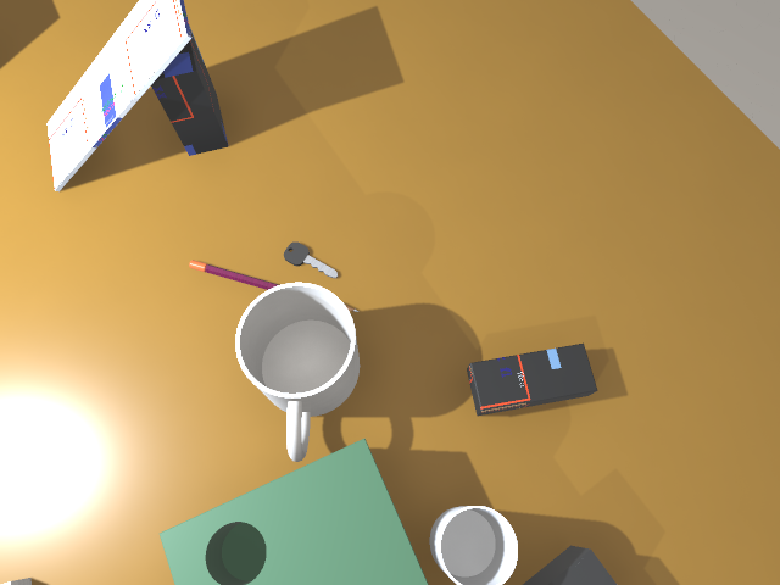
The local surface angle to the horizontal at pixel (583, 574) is 0°.
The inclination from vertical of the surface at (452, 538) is 90°.
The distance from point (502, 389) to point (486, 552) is 12 cm.
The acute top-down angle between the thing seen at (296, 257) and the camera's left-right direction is 31°.
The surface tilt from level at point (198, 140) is 90°.
